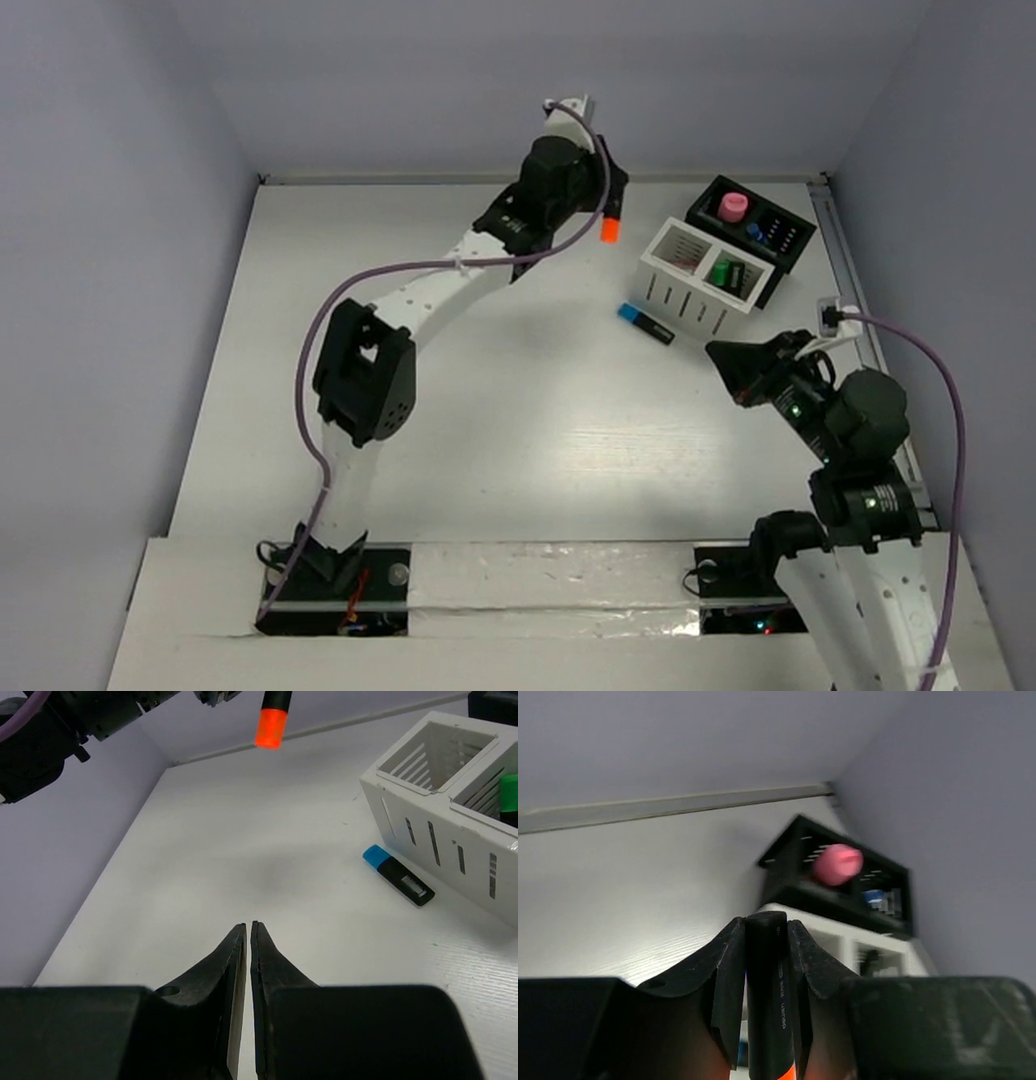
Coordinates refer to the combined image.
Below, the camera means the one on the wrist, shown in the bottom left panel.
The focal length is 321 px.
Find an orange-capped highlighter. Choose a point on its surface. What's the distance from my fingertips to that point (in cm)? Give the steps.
Where the fingertips would meet: pixel (249, 929), depth: about 14.9 cm
Orange-capped highlighter: pixel (273, 722), depth: about 29.4 cm
Ahead = object depth - fingertip depth = 29.4 - 14.9 = 14.5 cm
Right of the fingertips: about 1.7 cm
Down from the fingertips: about -17.2 cm
Straight-line distance = sqrt(ahead^2 + right^2 + down^2) = sqrt(14.5^2 + 1.7^2 + (-17.2)^2) = 22.6 cm
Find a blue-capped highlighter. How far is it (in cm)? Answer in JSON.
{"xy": [396, 875], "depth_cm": 38.6}
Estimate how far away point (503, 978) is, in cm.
29.6
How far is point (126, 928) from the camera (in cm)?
65.1
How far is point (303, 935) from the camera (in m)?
0.430
